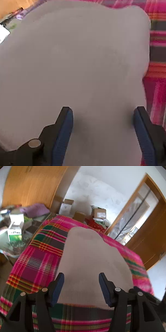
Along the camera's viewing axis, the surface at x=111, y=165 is 112 millimetres out.
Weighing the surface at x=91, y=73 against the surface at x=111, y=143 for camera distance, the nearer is the surface at x=111, y=143.
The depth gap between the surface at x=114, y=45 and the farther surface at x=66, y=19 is 50 millimetres.
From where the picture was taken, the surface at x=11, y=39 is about 215 millimetres away.
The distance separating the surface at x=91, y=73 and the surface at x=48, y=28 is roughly 99 millimetres.
